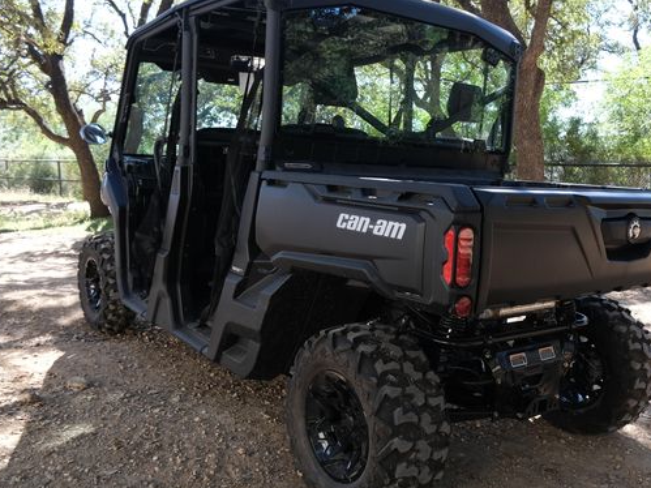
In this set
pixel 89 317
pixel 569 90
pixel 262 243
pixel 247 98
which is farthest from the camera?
pixel 569 90

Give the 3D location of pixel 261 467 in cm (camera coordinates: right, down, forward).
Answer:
(-31, 109, 325)

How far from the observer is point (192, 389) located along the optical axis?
428 cm

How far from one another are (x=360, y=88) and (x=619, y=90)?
14433mm

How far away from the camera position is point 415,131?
3701 millimetres

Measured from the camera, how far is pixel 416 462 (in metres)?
2.52

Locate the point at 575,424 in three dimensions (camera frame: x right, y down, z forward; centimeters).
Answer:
(138, 100, 353)

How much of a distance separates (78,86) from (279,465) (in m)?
18.7

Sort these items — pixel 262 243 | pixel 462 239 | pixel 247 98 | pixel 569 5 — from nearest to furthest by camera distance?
pixel 462 239 → pixel 262 243 → pixel 247 98 → pixel 569 5

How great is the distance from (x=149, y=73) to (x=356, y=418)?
124 inches

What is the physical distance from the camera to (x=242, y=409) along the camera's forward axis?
3.95m

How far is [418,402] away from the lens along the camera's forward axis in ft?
8.35

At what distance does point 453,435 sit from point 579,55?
59.5ft

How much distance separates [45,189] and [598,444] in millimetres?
28430

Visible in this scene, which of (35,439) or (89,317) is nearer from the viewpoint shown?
(35,439)

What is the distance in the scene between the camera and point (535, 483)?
3080 mm

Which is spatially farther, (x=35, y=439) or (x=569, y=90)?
(x=569, y=90)

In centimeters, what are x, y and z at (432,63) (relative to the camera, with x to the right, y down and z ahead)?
(59, -99, 371)

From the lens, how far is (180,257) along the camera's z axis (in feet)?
13.4

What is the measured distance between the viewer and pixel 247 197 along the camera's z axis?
3369 mm

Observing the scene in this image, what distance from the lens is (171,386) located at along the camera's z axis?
433 centimetres

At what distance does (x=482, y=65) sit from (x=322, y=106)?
1016mm

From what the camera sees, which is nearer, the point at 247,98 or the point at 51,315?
the point at 247,98
